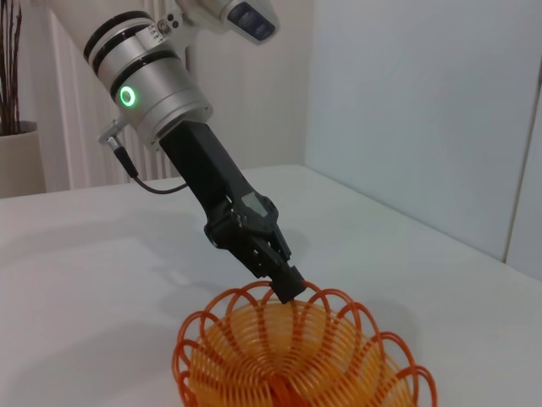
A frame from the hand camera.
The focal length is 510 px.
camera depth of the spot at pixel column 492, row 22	0.473 m
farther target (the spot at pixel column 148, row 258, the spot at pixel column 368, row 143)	the spot at pixel column 368, row 143
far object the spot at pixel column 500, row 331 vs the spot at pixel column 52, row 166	the spot at pixel column 52, row 166
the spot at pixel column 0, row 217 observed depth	0.609 m
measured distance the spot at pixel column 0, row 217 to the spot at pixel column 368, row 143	0.457 m
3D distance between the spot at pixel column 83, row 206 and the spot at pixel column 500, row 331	0.490 m
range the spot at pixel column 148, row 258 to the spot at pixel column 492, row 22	0.392 m
